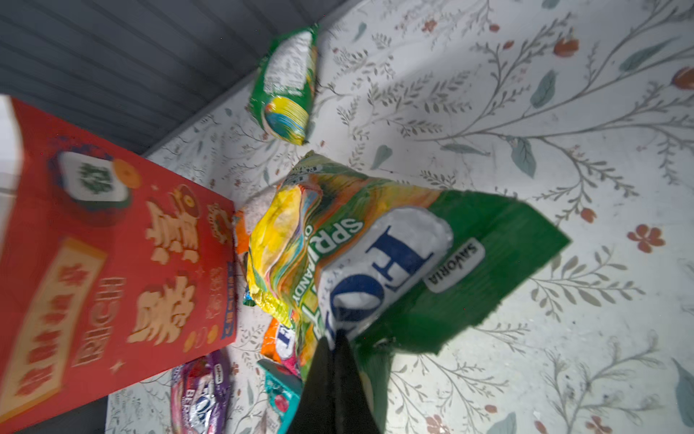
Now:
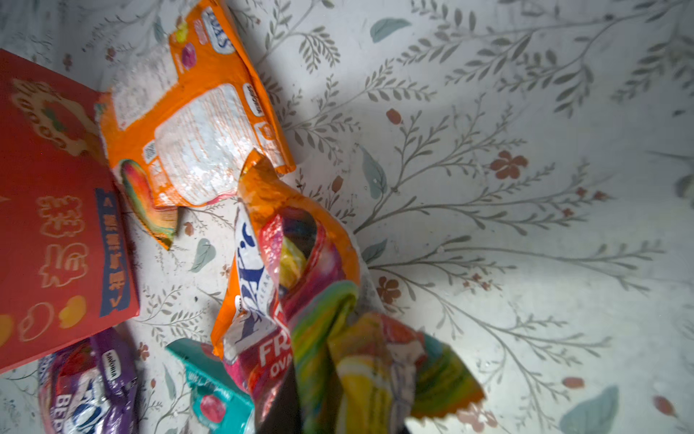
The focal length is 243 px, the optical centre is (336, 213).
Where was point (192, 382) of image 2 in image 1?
[269, 386]
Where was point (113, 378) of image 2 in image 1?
[218, 382]
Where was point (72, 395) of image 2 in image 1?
[195, 390]
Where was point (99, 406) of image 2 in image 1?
[210, 400]
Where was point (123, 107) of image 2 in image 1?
[249, 222]
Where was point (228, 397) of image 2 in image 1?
[290, 396]
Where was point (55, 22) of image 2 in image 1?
[210, 161]
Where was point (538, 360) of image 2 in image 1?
[470, 392]
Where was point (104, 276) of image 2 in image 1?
[225, 314]
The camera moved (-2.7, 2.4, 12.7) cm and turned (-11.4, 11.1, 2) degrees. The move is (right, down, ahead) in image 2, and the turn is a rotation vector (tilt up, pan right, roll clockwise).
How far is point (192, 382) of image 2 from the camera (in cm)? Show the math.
Match in image 1: (269, 386)
Lens distortion: small, but non-square pixels can throw off triangulation
Depth by eye ≈ 17.1 cm
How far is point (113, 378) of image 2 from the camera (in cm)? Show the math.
Match in image 1: (218, 382)
Lens distortion: small, but non-square pixels can throw off triangulation
Depth by eye ≈ 21.5 cm
